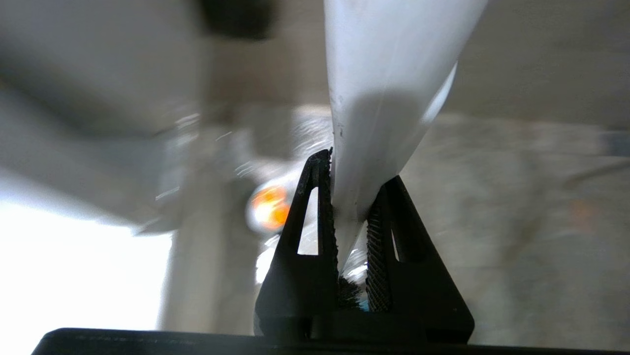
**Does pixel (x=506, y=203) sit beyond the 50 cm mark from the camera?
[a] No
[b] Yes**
b

